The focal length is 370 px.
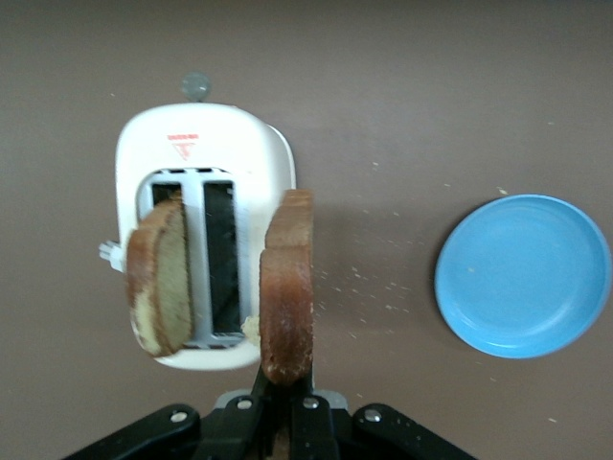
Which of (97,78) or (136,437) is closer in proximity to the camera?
(136,437)

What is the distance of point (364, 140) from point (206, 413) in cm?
41.3

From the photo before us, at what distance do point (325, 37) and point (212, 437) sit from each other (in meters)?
0.424

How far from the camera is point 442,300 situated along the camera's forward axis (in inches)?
17.36

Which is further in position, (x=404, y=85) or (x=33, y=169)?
(x=33, y=169)

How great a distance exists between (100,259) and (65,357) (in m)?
0.149

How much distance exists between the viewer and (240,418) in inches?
4.29

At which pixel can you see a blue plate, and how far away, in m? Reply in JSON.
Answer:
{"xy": [523, 276], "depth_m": 0.447}

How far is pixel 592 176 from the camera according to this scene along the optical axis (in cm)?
43.3

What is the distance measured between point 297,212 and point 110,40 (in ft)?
1.278

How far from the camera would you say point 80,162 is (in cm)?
44.6

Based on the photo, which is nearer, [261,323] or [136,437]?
[136,437]

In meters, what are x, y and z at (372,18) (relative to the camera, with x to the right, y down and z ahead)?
(0.070, -0.240, 0.411)

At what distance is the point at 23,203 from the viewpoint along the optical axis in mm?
457

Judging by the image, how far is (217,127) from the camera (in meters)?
0.279

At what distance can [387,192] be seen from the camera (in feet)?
1.452

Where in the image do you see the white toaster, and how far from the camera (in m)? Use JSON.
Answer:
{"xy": [202, 153], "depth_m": 0.282}

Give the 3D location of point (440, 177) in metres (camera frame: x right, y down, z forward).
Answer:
(0.154, -0.066, 0.438)

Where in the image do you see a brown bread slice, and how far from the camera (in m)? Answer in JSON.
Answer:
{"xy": [287, 287], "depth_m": 0.137}

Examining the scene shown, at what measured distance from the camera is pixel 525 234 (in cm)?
43.7
